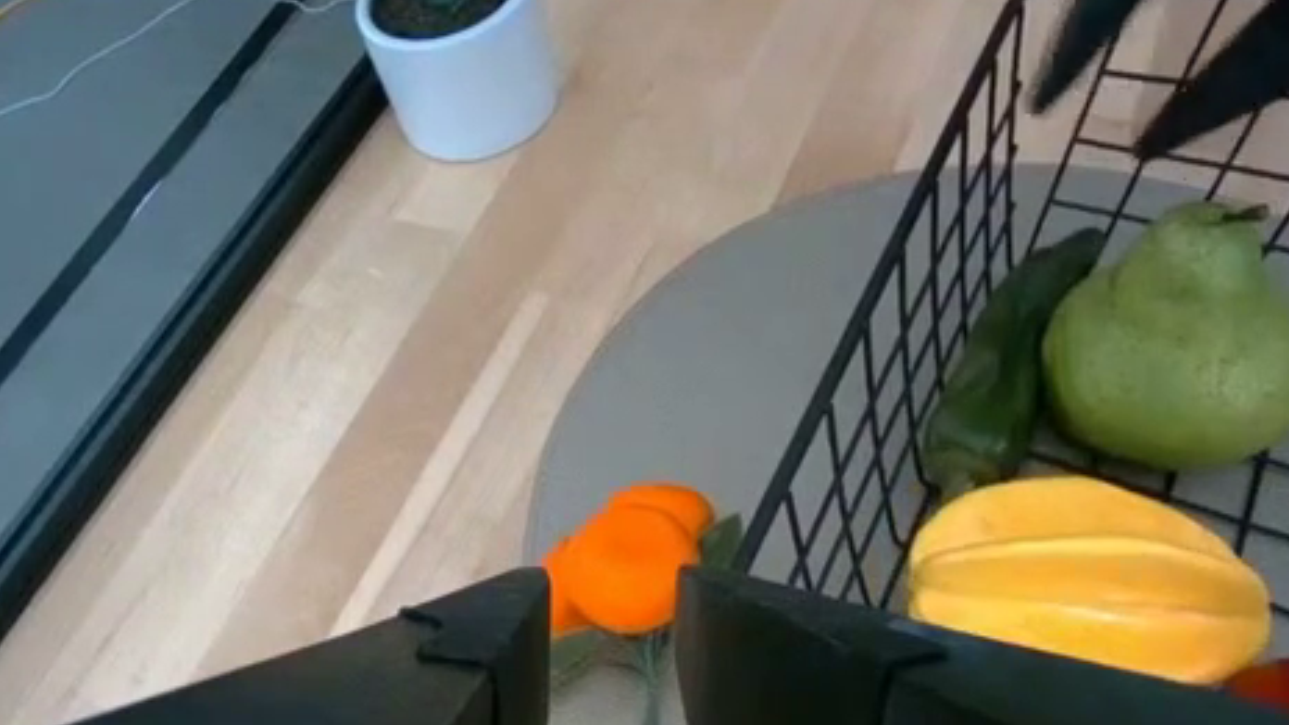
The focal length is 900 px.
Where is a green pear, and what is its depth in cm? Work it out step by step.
Location: (1176, 337)
Edges: (1132, 248), (1218, 462)
Size in pixels = √((1218 - 1132)² + (462 - 248)²) = 231 px
Real size ≈ 7.7 cm
Distance = focal length × real size / size in pixels = 900 × 7.7 / 231 = 30.0 cm
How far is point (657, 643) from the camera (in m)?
0.330
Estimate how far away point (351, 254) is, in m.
0.479
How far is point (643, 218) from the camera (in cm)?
45.0
